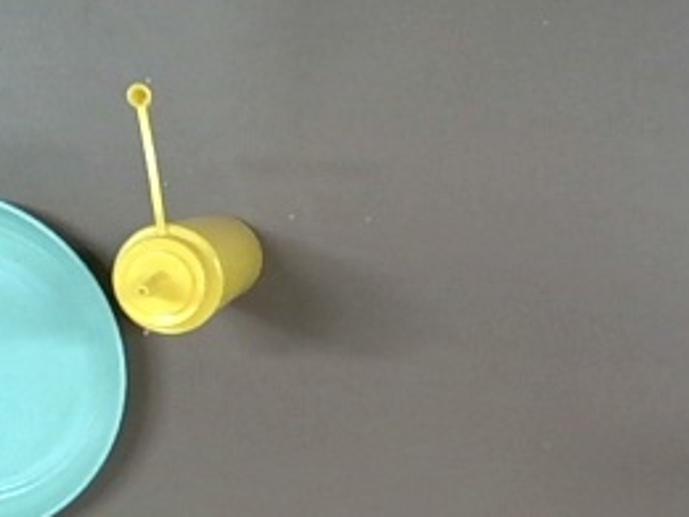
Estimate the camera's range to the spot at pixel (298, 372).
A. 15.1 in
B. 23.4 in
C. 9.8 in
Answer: B. 23.4 in
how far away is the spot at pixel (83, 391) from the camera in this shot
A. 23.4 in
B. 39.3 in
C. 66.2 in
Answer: A. 23.4 in
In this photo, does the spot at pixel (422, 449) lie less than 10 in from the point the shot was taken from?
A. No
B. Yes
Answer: A. No
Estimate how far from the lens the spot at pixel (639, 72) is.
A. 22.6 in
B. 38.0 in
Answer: A. 22.6 in
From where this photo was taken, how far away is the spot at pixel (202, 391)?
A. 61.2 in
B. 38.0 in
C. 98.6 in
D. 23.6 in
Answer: D. 23.6 in
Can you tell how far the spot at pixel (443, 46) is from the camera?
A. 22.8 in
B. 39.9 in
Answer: A. 22.8 in
